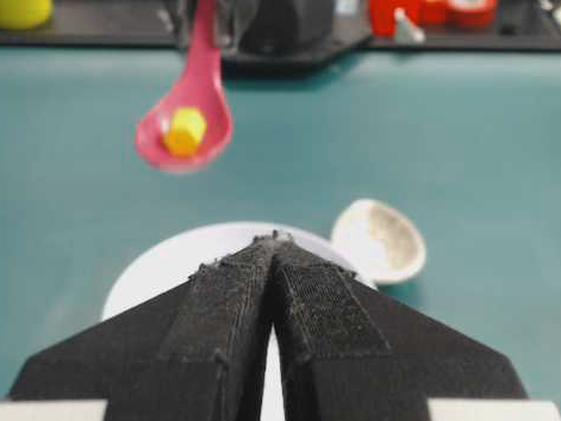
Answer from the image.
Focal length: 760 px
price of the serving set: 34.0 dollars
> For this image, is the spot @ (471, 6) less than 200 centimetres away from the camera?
Yes
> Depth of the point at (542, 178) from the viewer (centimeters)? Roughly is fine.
64 centimetres
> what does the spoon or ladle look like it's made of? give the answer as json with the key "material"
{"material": "plastic"}
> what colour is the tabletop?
teal green
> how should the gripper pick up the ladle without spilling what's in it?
grip it firmly by the handle and keep the bowl level as you lift it slowly.
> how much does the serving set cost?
34.0 dollars
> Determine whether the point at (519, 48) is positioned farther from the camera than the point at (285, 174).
Yes
